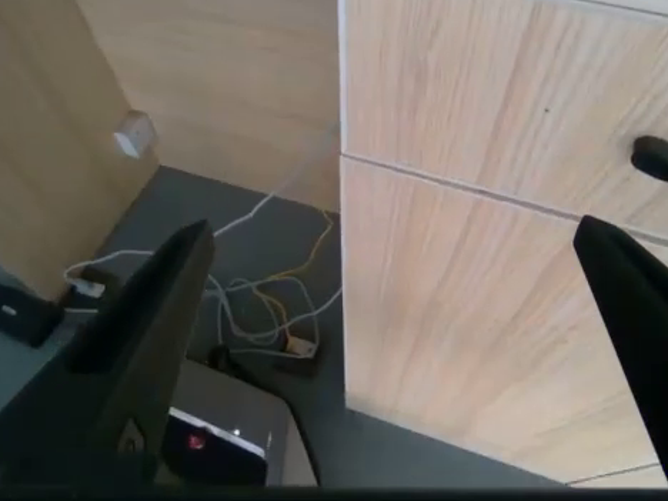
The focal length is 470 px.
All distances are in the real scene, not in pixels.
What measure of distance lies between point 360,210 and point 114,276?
3.193ft

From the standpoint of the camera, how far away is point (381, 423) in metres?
1.002

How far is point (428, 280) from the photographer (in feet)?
1.582

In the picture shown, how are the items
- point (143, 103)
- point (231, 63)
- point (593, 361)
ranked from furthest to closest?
point (143, 103) > point (231, 63) > point (593, 361)

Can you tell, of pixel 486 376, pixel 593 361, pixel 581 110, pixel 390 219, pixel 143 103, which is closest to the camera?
pixel 581 110

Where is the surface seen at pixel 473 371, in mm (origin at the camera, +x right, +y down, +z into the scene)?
(196, 171, 646)

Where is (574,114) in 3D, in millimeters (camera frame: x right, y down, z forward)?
(128, -72, 241)

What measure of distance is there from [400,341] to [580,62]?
1.634ft

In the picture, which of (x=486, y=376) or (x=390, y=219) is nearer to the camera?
(x=390, y=219)

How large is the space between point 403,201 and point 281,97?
2.068ft

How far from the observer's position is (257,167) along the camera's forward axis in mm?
1179

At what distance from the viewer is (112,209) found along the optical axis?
1245 millimetres

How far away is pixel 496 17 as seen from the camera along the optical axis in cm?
20.7

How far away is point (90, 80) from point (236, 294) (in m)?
0.571

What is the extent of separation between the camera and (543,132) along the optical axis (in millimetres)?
258

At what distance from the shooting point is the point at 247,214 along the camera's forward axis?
4.041ft

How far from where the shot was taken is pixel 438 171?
12.56 inches

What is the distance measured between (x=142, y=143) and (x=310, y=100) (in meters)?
0.536

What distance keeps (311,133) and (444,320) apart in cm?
57.0

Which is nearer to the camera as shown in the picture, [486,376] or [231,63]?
[486,376]

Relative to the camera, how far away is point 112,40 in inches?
37.76

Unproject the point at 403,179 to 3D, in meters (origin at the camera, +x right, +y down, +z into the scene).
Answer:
(0.051, -0.052, 0.341)

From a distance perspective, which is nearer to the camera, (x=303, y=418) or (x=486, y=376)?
(x=486, y=376)
